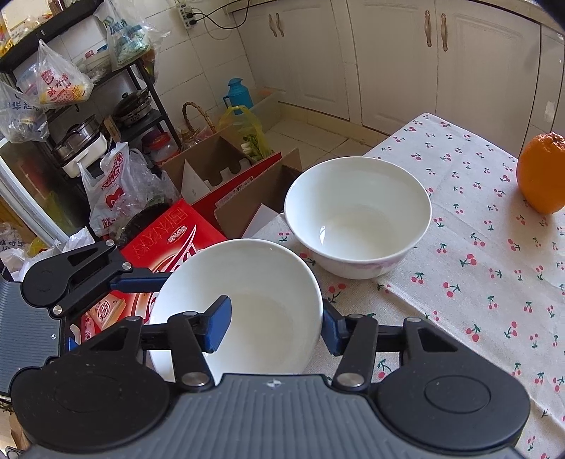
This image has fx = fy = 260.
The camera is 19 cm above the tabletop.
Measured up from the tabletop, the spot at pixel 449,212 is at 0 cm.
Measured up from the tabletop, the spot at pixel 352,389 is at 13 cm.
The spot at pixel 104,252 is 9 cm above the tabletop.
